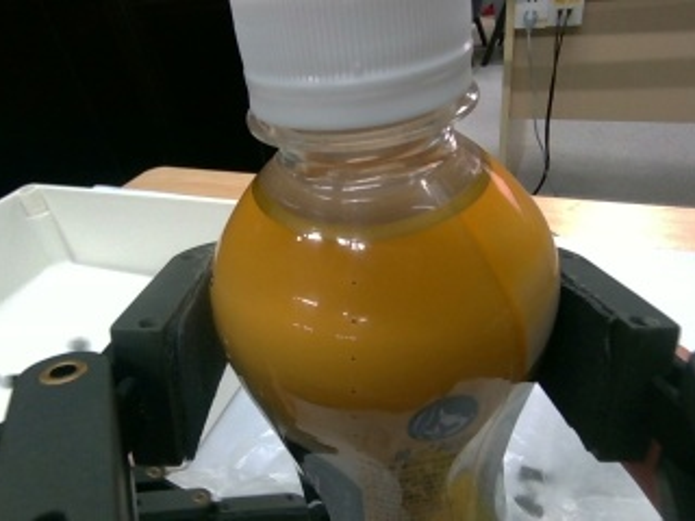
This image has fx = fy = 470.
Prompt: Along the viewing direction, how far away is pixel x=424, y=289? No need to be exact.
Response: 6 cm

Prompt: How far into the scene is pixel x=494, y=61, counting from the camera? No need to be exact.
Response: 312 cm

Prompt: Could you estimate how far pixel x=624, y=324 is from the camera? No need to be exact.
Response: 7 cm

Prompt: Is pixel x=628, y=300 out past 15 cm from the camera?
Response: nope

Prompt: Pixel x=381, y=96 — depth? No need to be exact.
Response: 6 cm

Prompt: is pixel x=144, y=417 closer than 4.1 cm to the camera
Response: nope

